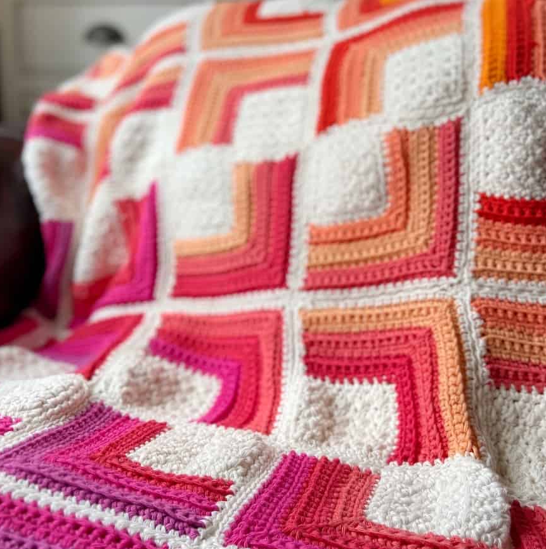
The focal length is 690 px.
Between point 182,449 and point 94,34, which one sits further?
point 94,34

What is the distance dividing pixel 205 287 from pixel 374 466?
33cm

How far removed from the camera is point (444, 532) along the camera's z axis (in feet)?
1.84

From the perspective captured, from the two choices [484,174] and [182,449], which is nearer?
[182,449]

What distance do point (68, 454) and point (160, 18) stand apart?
0.99 metres

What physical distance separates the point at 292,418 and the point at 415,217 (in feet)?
0.89

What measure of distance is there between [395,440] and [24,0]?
48.1 inches

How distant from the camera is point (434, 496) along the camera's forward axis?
611mm

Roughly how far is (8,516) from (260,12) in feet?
2.61

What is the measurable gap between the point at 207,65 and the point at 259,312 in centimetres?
41

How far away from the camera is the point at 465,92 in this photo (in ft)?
2.65

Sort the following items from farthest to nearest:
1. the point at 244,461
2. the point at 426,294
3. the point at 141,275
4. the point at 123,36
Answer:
the point at 123,36 > the point at 141,275 > the point at 426,294 > the point at 244,461

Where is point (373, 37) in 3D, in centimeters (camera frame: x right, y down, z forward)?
(13, -32, 92)

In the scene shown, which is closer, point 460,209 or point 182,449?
point 182,449

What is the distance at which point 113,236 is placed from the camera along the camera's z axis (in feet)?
3.20

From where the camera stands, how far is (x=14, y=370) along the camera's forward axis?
2.66 feet

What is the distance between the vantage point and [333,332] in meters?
0.80

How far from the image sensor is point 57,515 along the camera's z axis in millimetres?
544

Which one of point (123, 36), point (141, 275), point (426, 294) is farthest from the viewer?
point (123, 36)

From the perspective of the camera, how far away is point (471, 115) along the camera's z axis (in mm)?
800

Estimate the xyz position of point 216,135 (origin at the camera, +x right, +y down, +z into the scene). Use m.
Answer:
(-0.08, -0.19, 0.95)

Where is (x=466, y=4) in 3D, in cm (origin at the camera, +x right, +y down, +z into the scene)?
(25, -35, 88)

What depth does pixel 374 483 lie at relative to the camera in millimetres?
638
